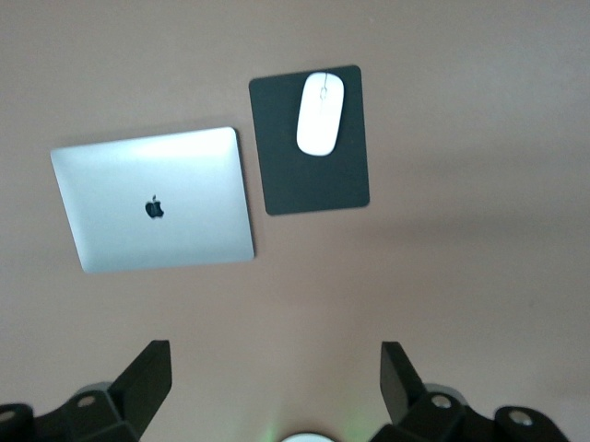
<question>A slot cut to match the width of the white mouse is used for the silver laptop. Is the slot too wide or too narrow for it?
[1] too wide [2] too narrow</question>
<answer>2</answer>
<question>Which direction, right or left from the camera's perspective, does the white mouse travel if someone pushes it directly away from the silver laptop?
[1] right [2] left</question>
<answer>1</answer>
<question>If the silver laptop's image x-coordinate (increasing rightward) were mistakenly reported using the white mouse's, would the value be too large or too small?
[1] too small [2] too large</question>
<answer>2</answer>
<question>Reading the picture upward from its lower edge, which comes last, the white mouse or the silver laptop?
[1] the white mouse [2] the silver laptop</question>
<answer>1</answer>
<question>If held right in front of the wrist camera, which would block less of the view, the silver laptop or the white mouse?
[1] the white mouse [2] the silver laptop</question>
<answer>1</answer>
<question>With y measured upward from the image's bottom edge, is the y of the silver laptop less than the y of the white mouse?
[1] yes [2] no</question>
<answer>1</answer>
